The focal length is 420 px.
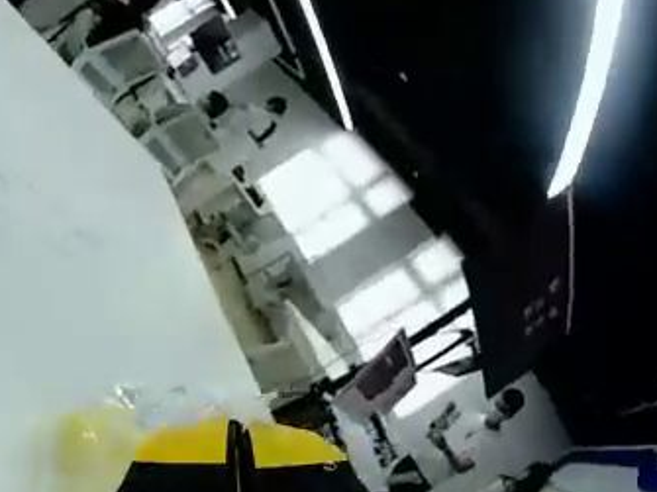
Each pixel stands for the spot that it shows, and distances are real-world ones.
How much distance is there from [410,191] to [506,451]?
3.555m

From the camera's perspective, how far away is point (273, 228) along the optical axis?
17.169 ft

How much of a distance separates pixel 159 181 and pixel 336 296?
163.75 inches

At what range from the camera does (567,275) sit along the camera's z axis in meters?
1.002

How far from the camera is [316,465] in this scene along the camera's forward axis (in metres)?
0.083

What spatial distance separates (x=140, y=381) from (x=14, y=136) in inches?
14.29

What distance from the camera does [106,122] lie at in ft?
2.890

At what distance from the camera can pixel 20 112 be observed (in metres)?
0.463

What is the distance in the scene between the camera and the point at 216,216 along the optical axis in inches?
192.77

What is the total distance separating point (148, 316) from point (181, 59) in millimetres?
3473

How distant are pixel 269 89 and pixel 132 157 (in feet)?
19.520

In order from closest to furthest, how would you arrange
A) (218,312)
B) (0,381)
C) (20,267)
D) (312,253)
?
(0,381)
(20,267)
(218,312)
(312,253)

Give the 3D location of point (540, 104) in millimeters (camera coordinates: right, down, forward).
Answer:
(1603, -975, 2644)

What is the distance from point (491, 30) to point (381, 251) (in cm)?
323.9

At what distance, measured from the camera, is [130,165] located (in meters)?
0.886

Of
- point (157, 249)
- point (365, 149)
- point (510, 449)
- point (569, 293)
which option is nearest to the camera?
point (157, 249)

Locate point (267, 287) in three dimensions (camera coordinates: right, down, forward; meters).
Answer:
(-0.743, 0.509, 5.086)

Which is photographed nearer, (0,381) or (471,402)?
(0,381)

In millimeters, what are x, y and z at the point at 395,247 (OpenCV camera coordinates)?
(864, 29, 5329)

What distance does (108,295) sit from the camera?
0.470 m

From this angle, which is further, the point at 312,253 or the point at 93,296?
the point at 312,253

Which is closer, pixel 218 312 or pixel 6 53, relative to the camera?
pixel 6 53

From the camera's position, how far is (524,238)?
866 millimetres
